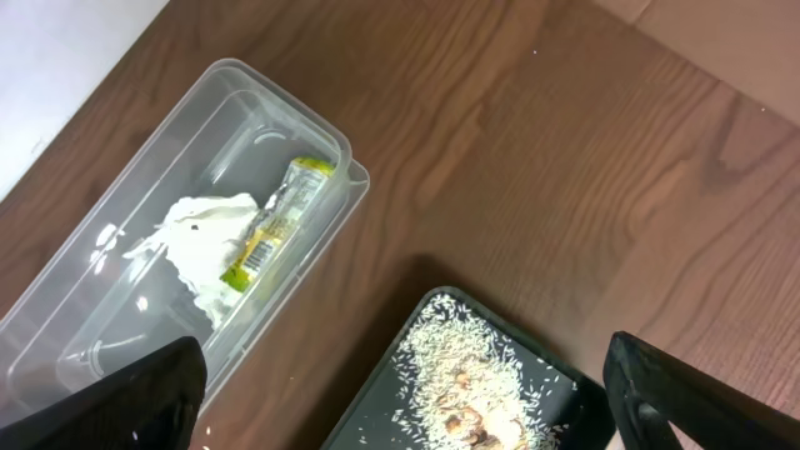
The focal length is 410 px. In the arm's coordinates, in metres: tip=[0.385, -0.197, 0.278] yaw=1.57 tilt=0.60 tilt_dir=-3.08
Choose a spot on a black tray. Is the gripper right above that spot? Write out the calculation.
Black tray: pixel (365, 430)
Going straight down, the gripper lands at: (410, 312)
Error right in the picture ≈ -0.041 m
Error up in the picture ≈ -0.106 m
Picture right, in the arm's axes = (cos(yaw), sin(yaw)) = (cos(1.57), sin(1.57)) = (0.001, 1.000)
Picture up, in the arm's axes = (-sin(yaw), cos(yaw)) = (-1.000, 0.001)
Move = error right × picture right + error up × picture up = -0.041 × (0.001, 1.000) + (-0.106) × (-1.000, 0.001) = (0.106, -0.041) m
Target = tip + move = (0.385, -0.197) + (0.106, -0.041) = (0.491, -0.238) m
Distance to move = √(0.106² + (-0.041)²) = 0.114 m
Lined up (within 0.02 m)? 0.114 ≥ 0.02, so no
